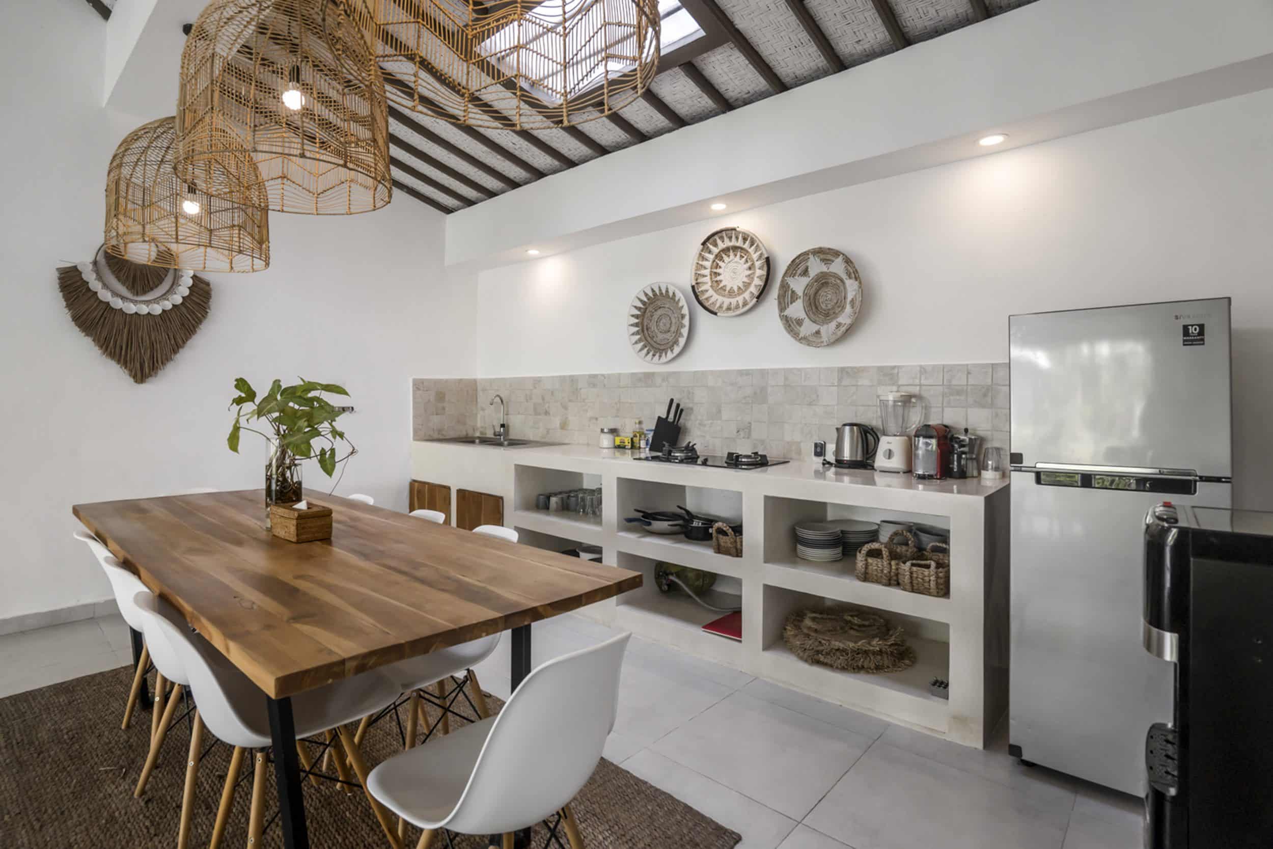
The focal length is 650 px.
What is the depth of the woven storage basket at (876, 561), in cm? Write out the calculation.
Edge pixels: (877, 542), (877, 584)
Real span ≈ 17.2 cm
Span in the image = 584 − 542 = 42 px
Distance = focal length × real span ÷ span in the image = 650 × 17.2 ÷ 42 = 266.2 cm
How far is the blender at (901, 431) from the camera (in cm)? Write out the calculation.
Edge pixels: (903, 391), (896, 473)
Real span ≈ 39.2 cm
Span in the image = √((903 − 896)² + (473 − 391)²) = 82 px
Distance = focal length × real span ÷ span in the image = 650 × 39.2 ÷ 82 = 310.7 cm
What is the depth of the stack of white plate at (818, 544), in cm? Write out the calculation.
Edge pixels: (795, 541), (842, 541)
Real span ≈ 21.4 cm
Span in the image = 842 − 795 = 47 px
Distance = focal length × real span ÷ span in the image = 650 × 21.4 ÷ 47 = 296.0 cm
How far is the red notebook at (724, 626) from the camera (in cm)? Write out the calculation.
Edge pixels: (701, 628), (742, 628)
Real span ≈ 20.0 cm
Span in the image = 742 − 701 = 41 px
Distance = focal length × real span ÷ span in the image = 650 × 20.0 ÷ 41 = 317.1 cm
